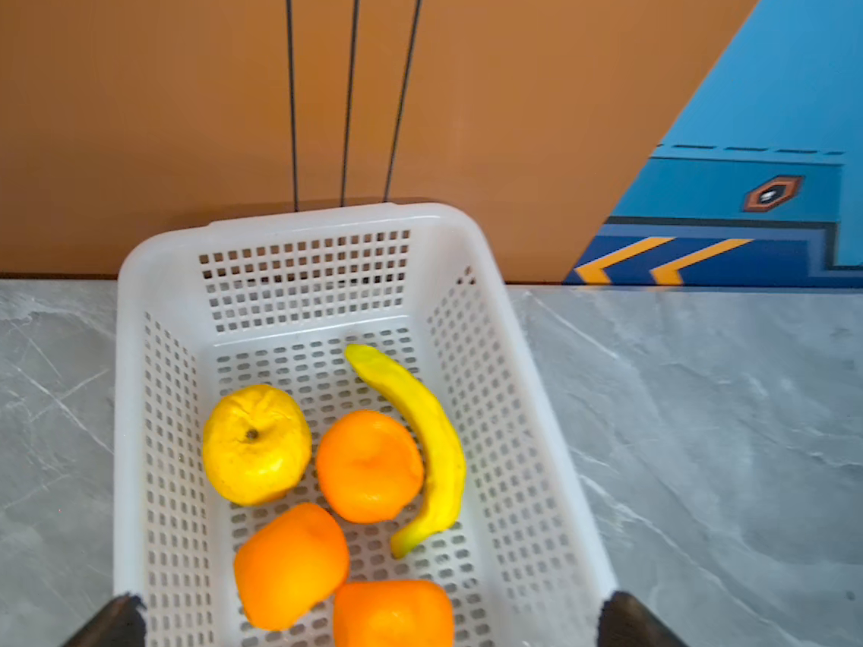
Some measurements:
Prompt: How far from the camera would you say the white basket seen at (247, 301) is? Roughly is fine. Tell me briefly.
Response: About 41 centimeters.

Prompt: closer one? the yellow fruit seen at (257, 430) / the banana seen at (384, 373)
Tell me briefly.
Response: I'd say the yellow fruit.

Prompt: What's the yellow fruit seen at (257, 430)'s width? Roughly is fine. Tell me briefly.
Response: Close to 7 centimeters.

